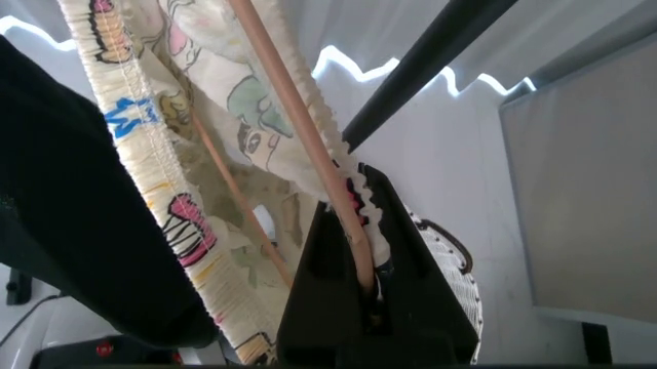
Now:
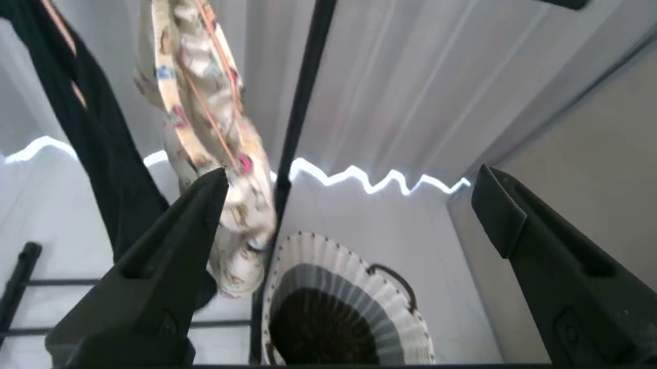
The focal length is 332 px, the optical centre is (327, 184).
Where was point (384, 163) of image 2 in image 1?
[436, 61]
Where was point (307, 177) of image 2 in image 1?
[337, 70]
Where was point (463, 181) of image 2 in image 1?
[526, 82]
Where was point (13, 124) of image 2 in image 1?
out of view
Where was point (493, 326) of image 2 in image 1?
[526, 248]
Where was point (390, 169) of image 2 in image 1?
[442, 67]
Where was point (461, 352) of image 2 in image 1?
[489, 271]
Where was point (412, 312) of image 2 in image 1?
[464, 273]
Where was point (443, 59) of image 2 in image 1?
out of view
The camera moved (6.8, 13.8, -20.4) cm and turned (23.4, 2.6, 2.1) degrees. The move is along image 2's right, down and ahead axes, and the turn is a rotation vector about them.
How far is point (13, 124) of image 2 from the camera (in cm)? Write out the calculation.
Match in image 1: out of view, so can't triangulate
Depth ≈ 112.4 cm
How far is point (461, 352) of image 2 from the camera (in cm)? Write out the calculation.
Match in image 1: (489, 271)
Lens distortion: small
Without the rotation = (489, 271) rotated by (-23.4, -2.6, -2.1) degrees = (510, 432)
Parallax in y = 432 − 352 = 80 px
Pixels from centre = 432 − 184 = 248 px
Depth = (focal length × move down − pixels from centre × move ahead) / parallax = (332 × 13.8 − 248 × (-20.4)) / 80 = (4581.6 − (-5059.2)) / 80 = 9640.8 / 80 = 120.5 cm
